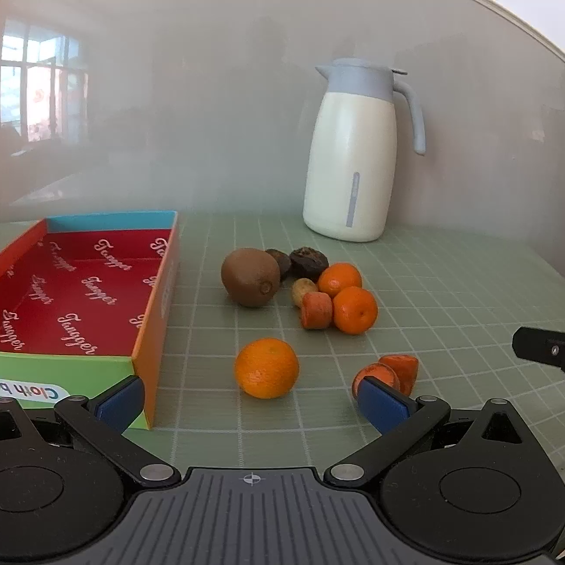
Question: Confirm or deny: the kiwi at x=251, y=279 is wider than 2 centimetres. True or false?
Answer: true

Question: How far back from the lens is the kiwi at x=251, y=279?
Answer: Estimated at 27.1 centimetres.

Question: From the camera, how far is the small tan fruit at x=304, y=285?
Answer: Approximately 28.8 centimetres.

Question: The kiwi at x=251, y=279 is how far from the box at x=68, y=312?
Answer: Just about 17.0 centimetres.

